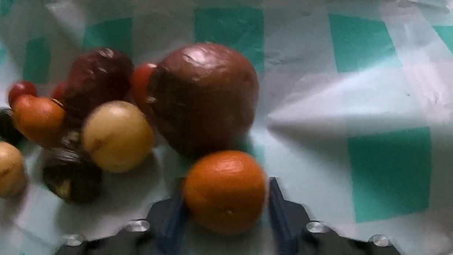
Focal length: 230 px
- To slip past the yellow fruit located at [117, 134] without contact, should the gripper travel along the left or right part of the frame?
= right
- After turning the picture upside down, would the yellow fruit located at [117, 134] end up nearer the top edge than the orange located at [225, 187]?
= no
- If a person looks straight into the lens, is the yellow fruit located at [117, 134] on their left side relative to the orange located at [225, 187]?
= no
